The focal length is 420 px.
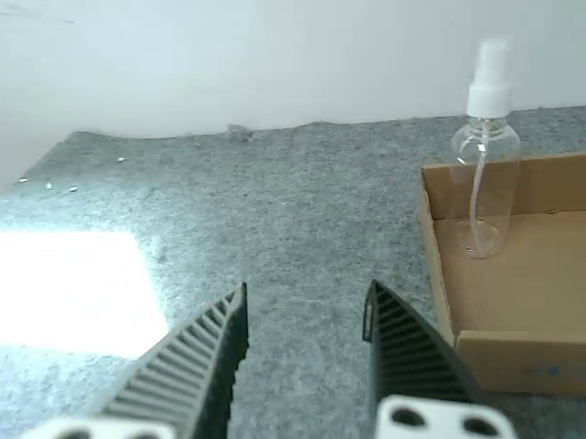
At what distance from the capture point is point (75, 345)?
0.333 metres

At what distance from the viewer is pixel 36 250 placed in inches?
17.36

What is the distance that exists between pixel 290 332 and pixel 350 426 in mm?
81

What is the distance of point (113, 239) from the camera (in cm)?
43.7

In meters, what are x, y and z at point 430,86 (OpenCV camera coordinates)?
(0.182, -0.177, 0.554)

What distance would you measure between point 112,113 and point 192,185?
0.292 metres

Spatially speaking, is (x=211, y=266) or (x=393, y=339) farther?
(x=211, y=266)

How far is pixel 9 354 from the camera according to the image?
0.338 metres

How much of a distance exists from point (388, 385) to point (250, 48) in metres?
0.559

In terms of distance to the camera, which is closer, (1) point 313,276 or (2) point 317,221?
(1) point 313,276

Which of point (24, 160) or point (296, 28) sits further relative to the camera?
point (24, 160)

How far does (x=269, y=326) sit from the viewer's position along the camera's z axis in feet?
1.026

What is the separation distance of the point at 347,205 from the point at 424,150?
0.129 metres

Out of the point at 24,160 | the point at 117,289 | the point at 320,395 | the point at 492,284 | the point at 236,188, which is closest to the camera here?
the point at 320,395

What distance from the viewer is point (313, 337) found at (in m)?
0.297

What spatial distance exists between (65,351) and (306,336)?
195mm

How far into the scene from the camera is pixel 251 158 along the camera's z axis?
1.742 ft

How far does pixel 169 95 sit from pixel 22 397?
0.471 metres

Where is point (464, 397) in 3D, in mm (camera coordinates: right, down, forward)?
(33, 34, 80)

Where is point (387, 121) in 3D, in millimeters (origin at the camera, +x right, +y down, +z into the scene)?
(124, -130, 550)

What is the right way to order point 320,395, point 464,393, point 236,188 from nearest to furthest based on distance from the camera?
1. point 464,393
2. point 320,395
3. point 236,188

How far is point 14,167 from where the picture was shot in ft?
2.742

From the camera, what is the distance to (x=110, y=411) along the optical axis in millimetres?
77
